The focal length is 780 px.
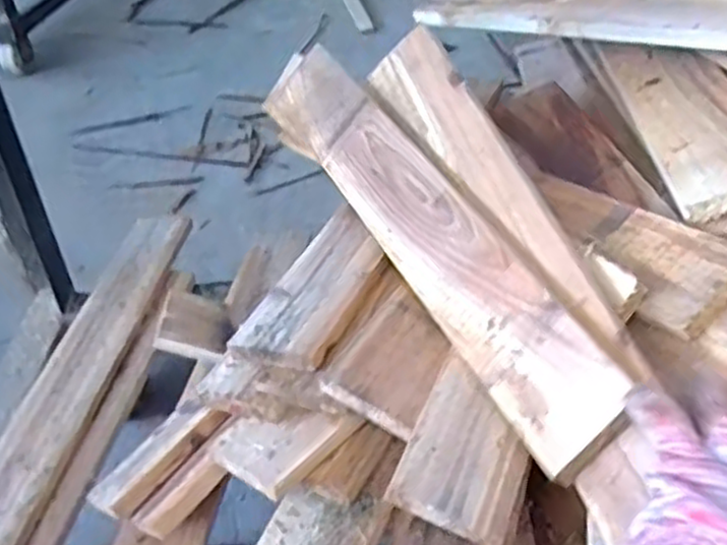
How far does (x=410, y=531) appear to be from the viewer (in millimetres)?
496

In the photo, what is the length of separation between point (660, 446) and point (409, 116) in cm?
36.2

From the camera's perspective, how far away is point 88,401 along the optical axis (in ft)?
2.503

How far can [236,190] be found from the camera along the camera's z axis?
4.993 ft

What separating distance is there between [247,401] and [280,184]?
101.0 cm

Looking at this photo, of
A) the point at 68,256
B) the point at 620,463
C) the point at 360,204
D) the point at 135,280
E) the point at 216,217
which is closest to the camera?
the point at 620,463

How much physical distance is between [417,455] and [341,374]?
0.081 meters

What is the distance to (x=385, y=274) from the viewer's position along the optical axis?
2.062ft

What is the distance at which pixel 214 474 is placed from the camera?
0.580 meters

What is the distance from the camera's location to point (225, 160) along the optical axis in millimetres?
1650

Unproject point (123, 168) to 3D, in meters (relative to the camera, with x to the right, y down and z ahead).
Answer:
(-0.501, -0.218, 1.623)

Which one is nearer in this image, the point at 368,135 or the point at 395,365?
the point at 395,365

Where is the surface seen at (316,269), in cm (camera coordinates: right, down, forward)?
(-3.8, -0.2, 63.4)

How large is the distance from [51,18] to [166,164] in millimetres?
984

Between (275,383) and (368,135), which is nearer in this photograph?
(275,383)

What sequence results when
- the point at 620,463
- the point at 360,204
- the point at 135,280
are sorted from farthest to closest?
the point at 135,280
the point at 360,204
the point at 620,463

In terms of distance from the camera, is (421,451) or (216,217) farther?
(216,217)

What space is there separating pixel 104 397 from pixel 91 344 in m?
0.077

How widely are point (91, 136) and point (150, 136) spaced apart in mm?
170

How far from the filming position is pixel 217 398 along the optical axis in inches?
22.68

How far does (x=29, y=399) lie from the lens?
764mm

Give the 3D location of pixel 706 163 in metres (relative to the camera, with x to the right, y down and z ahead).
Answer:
(0.235, -0.075, 0.532)

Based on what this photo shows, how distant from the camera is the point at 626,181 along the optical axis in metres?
0.612
